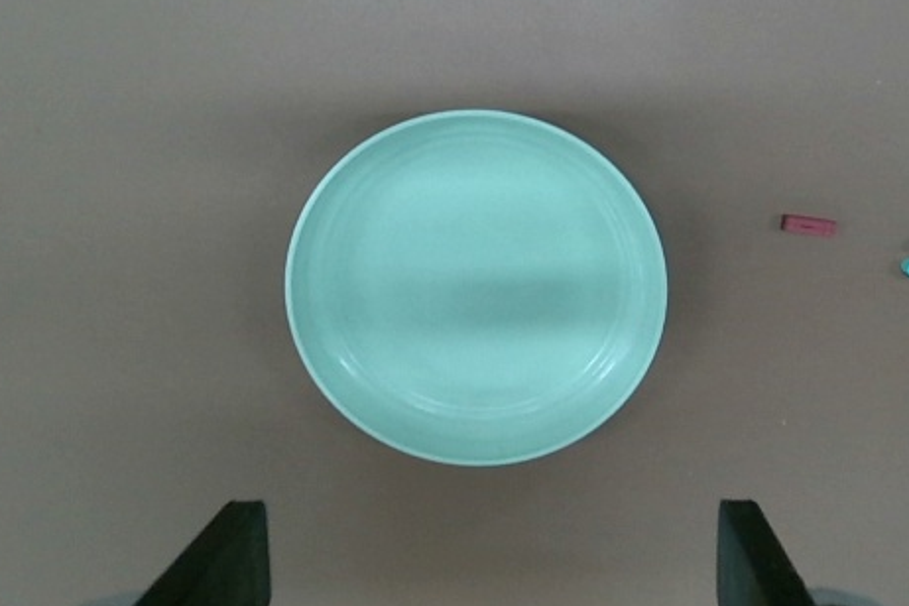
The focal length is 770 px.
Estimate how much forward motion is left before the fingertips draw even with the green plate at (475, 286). 25.2 cm
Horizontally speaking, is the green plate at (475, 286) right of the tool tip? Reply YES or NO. NO
